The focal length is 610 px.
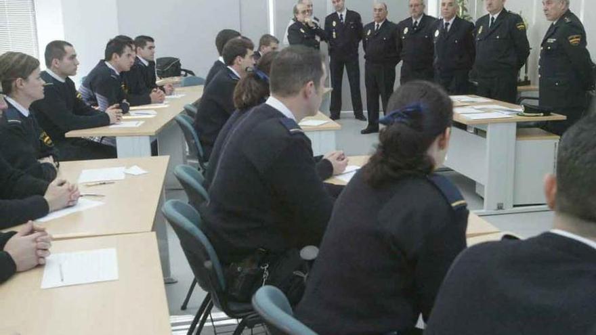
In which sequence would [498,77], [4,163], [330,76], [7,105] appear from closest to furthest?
[4,163] → [7,105] → [498,77] → [330,76]

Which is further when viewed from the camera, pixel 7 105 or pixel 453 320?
pixel 7 105

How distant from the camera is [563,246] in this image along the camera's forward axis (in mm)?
931

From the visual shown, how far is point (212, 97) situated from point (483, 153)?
2.16 metres

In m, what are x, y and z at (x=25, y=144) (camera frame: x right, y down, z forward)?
(-1.32, -0.11, 2.94)

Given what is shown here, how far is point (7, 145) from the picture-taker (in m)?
2.86

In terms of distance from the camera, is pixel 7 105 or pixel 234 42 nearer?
pixel 7 105

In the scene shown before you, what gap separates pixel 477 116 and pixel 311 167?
9.36 feet

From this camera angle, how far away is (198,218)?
2361 millimetres

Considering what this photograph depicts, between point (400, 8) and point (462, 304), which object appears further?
point (400, 8)

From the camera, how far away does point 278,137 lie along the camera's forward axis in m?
2.12

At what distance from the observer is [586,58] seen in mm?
5434

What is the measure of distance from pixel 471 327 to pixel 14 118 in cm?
266

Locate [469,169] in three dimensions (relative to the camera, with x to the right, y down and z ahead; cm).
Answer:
(143, 2, 508)

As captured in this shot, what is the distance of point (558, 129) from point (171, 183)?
348 centimetres

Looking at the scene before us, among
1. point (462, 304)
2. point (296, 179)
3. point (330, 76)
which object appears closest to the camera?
point (462, 304)

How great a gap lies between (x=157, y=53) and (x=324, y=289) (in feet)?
28.2

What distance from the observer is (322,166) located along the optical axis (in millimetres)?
2891

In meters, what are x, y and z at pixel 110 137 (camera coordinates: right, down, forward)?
(-1.47, -0.23, 4.77)

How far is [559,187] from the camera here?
3.24 ft

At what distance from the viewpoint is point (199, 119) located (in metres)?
4.35

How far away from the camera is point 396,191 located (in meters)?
1.48

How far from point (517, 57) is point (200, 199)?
184 inches
